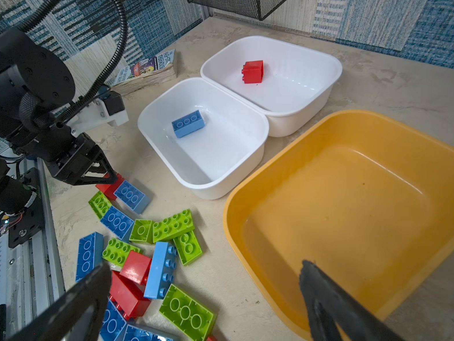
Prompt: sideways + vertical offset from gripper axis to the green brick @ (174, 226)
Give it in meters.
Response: left 0.043 m / down 0.118 m

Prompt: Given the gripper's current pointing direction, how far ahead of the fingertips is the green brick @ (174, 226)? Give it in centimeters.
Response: 15.9 cm

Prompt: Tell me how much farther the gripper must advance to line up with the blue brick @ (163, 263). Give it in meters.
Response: 0.115 m

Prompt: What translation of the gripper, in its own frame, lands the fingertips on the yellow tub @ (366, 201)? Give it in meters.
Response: right 0.214 m / down 0.066 m / forward 0.144 m

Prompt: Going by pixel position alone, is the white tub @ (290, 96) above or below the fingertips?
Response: above

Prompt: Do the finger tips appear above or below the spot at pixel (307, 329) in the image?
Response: above

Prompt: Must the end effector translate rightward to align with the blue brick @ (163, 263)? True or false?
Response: false

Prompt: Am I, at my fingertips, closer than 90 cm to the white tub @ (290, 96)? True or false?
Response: true

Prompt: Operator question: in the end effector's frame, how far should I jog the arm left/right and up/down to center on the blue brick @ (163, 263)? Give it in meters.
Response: left 0.053 m / down 0.137 m

